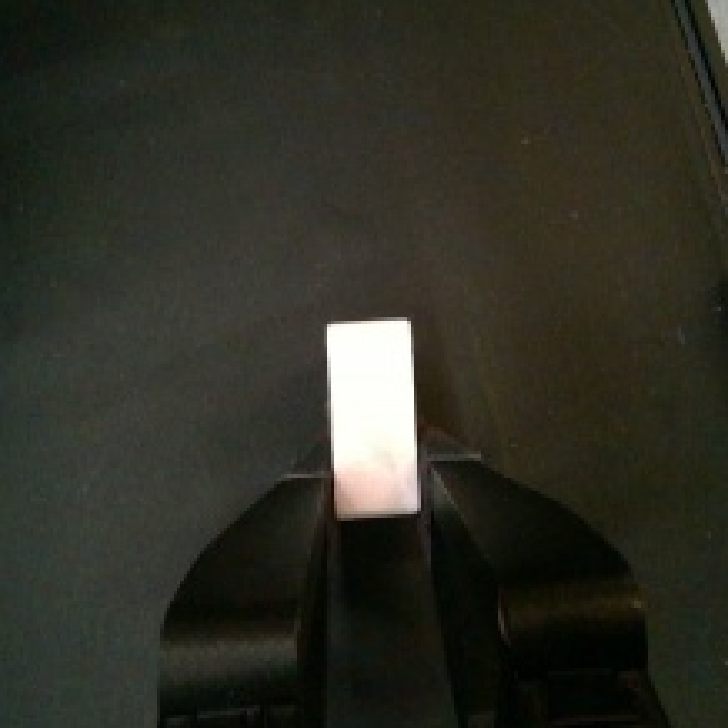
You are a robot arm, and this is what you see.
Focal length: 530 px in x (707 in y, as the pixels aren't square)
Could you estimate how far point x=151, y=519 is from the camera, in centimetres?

It's 16.6 cm away.

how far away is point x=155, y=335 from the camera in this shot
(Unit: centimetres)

Maybe 17.0 cm.

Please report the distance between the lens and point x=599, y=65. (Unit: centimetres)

It's roughly 18.8 cm from the lens.

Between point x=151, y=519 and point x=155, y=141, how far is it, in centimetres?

It's about 9.4 cm.

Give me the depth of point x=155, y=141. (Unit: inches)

6.9 in.

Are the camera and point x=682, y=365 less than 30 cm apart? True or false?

True.

